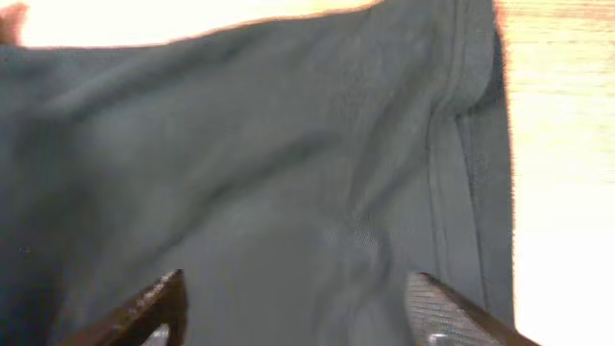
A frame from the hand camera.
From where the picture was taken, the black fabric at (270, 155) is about nineteen centimetres away.
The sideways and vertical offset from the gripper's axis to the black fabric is two centimetres to the left and zero centimetres up.
